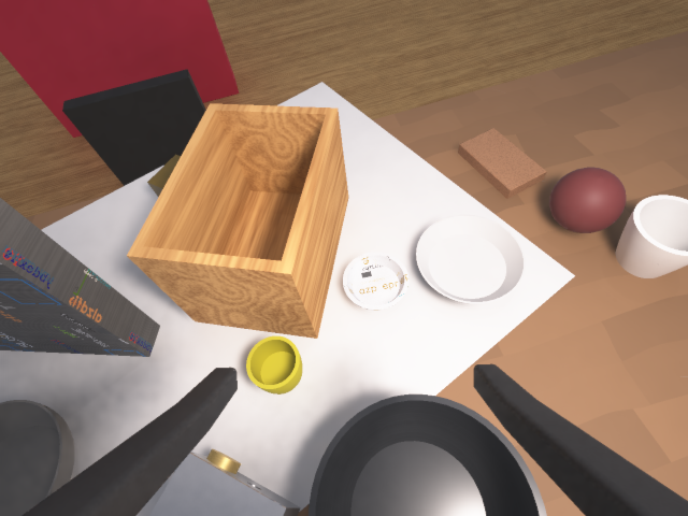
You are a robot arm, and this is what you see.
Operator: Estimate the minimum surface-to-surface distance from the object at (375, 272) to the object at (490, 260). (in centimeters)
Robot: 1.1 centimetres.
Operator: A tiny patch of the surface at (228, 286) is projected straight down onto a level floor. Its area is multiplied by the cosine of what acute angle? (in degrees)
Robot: 90 degrees.
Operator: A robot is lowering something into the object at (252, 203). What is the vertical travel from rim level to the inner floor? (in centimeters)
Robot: 10.0 centimetres.
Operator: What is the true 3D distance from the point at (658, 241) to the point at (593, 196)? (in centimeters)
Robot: 8.0 centimetres.
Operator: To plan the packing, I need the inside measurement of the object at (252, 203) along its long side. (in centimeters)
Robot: 13.8 centimetres.
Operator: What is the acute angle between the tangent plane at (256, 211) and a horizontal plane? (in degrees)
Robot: 0 degrees.
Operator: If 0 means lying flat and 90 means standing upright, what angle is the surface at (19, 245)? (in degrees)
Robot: 90 degrees.
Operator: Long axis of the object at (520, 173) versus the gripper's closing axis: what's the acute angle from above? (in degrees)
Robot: 62 degrees.
